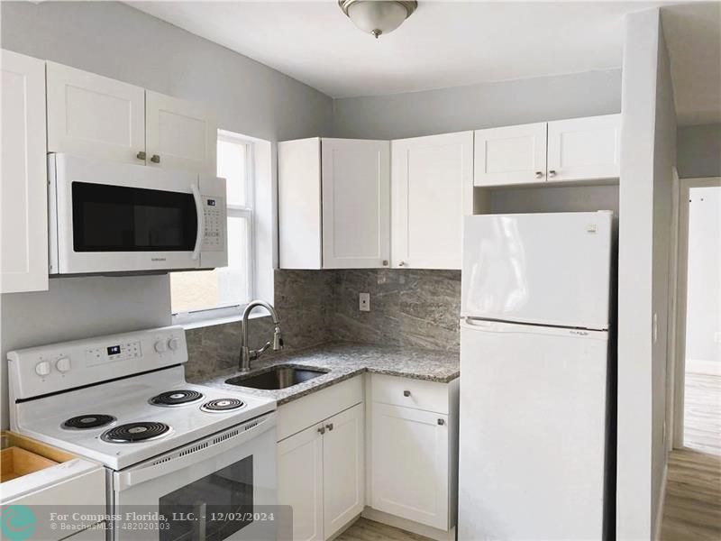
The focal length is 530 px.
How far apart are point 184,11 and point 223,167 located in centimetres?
87

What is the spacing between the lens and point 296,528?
7.71 ft

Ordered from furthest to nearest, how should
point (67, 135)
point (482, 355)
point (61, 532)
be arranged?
point (482, 355), point (67, 135), point (61, 532)

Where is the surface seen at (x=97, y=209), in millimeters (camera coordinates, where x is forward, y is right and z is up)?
(1762, -875, 203)

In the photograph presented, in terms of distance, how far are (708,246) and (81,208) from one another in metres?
6.62

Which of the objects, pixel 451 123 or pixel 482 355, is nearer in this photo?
pixel 482 355

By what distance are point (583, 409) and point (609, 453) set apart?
26cm

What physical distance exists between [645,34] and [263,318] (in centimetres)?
226

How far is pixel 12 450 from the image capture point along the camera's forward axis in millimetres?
1723

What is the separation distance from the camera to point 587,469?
221 centimetres

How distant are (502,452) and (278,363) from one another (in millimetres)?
1217

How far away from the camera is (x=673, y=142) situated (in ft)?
11.0

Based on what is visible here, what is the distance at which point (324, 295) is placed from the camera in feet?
11.6

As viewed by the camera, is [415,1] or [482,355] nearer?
[415,1]

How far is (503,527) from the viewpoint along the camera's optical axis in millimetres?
2436

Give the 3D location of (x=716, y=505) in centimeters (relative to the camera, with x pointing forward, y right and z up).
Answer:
(320, 215, -142)

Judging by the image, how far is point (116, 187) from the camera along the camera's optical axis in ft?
5.93

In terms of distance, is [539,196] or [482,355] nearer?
[482,355]

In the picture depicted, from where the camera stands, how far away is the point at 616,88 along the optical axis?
2881 millimetres

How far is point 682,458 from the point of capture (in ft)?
12.8

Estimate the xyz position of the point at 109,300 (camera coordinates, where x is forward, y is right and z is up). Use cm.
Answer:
(216, -102, -12)

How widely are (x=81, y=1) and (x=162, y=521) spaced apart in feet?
6.30

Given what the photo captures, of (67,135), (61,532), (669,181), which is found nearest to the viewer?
(61,532)
